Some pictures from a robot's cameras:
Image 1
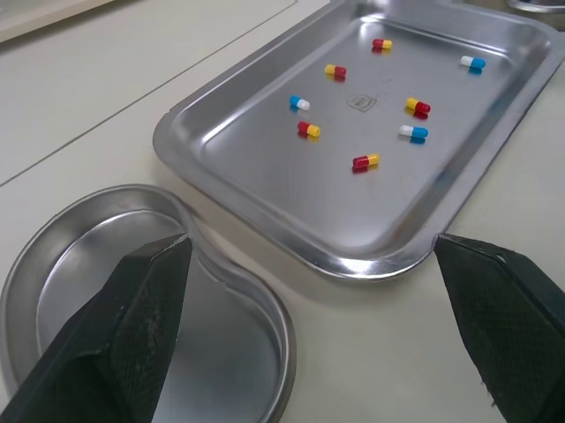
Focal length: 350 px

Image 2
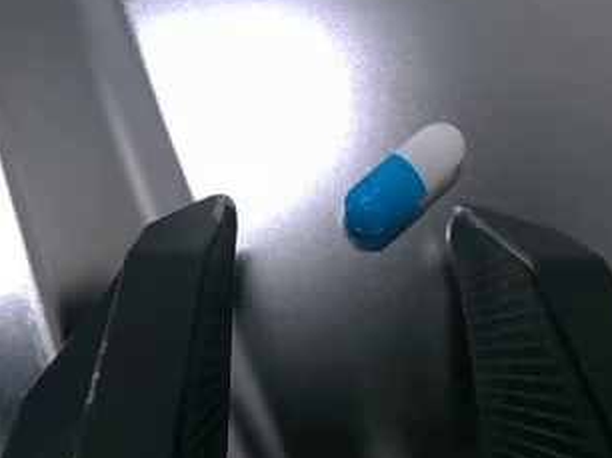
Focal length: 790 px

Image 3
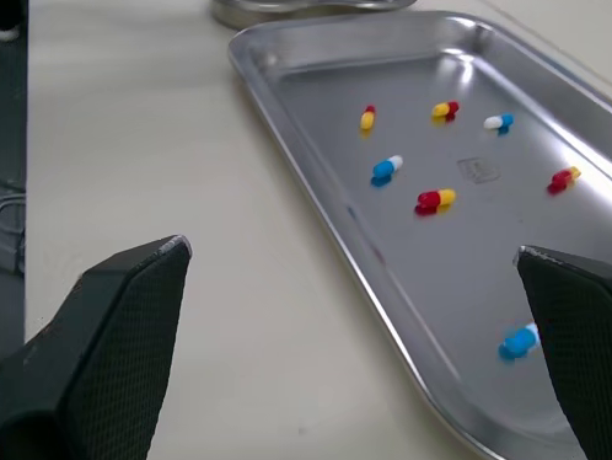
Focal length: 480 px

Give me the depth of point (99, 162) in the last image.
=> It's 9.7 inches away.
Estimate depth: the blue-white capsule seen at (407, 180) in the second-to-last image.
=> 4.3 inches, roughly.
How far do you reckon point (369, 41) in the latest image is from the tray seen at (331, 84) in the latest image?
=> approx 2.0 inches
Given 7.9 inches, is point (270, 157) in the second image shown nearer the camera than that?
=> Yes.
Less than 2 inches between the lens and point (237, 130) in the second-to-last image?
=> No.
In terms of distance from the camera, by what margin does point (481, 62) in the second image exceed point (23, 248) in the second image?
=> Something like 1.4 inches.
